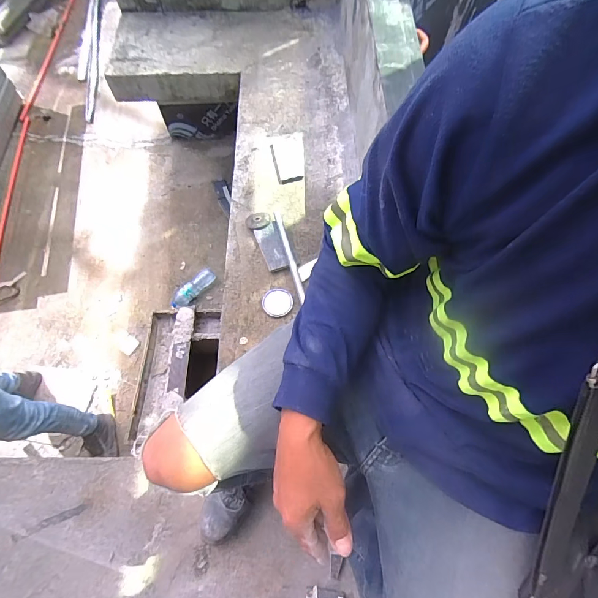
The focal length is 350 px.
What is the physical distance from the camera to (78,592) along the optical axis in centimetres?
78.6

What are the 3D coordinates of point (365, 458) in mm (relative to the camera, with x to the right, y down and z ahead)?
(85, 203, 450)

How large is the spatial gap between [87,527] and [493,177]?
3.533 feet

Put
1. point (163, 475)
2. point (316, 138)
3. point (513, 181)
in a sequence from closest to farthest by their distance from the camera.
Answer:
point (513, 181)
point (163, 475)
point (316, 138)

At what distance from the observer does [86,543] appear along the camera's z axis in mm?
826

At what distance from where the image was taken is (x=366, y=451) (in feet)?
1.480

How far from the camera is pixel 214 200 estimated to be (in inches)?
82.99

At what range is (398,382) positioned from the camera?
1.378ft

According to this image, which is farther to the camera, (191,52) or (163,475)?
(191,52)

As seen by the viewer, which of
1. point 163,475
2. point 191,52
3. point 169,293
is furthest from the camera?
point 169,293

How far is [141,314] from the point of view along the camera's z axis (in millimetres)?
1847

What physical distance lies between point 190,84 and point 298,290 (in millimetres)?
1187

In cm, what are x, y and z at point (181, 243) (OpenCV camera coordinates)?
(-66.5, -31.4, 200.2)

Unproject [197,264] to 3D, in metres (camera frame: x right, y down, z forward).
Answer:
(-0.557, -0.187, 1.940)

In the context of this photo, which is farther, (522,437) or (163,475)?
(163,475)

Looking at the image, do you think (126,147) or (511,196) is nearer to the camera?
(511,196)

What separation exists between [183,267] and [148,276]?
0.654ft

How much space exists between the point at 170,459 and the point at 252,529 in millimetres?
546

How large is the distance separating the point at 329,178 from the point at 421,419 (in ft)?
3.388

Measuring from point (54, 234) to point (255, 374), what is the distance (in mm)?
2121

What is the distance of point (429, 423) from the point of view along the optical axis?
1.297 feet

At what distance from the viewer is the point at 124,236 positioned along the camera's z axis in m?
2.097

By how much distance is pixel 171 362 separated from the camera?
1.361 metres
